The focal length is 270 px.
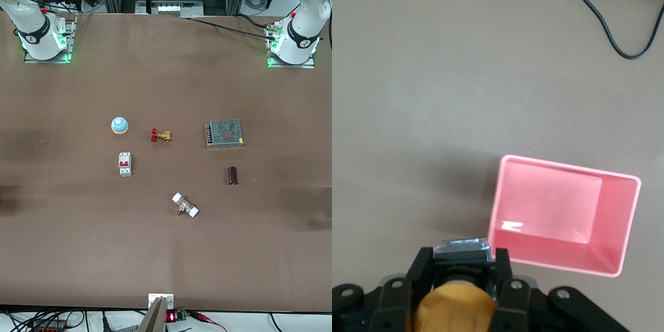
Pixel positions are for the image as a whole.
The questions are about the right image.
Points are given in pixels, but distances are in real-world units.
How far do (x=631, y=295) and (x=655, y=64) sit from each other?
298mm

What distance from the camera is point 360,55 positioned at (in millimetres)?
317

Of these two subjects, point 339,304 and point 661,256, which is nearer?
point 339,304

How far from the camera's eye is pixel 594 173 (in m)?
0.312

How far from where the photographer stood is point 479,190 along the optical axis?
0.340 metres

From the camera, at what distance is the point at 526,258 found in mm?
289

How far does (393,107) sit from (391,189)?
4.05 inches

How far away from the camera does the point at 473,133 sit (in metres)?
0.333

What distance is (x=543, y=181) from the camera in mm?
342

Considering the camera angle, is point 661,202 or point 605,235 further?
point 661,202

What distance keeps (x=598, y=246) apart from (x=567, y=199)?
0.066 meters

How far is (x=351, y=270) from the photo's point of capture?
0.341 metres

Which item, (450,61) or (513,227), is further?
(513,227)

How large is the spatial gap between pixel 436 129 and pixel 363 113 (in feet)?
0.308

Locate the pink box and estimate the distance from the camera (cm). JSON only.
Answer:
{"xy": [563, 215], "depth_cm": 34.8}

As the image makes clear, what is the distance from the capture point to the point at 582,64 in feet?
1.091

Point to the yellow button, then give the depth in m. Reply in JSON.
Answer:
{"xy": [454, 308], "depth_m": 0.113}

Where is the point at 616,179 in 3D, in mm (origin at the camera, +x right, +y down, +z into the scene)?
(132, 15, 306)

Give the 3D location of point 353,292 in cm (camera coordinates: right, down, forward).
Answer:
(-6.0, 5.2, 10.6)
